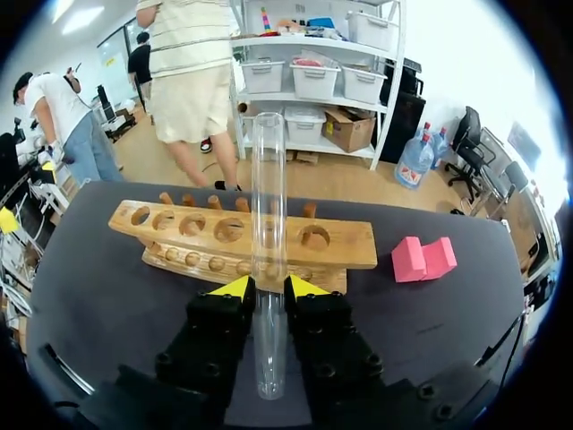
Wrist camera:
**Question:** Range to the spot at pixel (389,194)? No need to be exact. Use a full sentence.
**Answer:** The z-distance from the camera to the spot at pixel (389,194) is 128 cm.

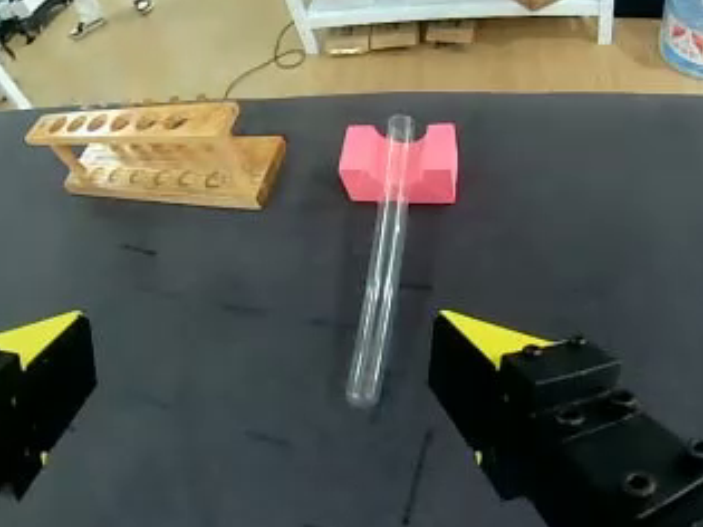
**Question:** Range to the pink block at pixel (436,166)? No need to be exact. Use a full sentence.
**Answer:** The z-distance from the camera to the pink block at pixel (436,166) is 30 cm.

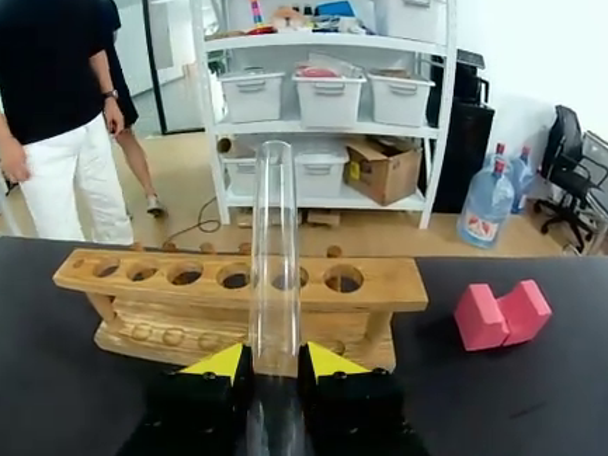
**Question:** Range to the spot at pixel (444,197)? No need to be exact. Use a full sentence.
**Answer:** The z-distance from the camera to the spot at pixel (444,197) is 166 cm.

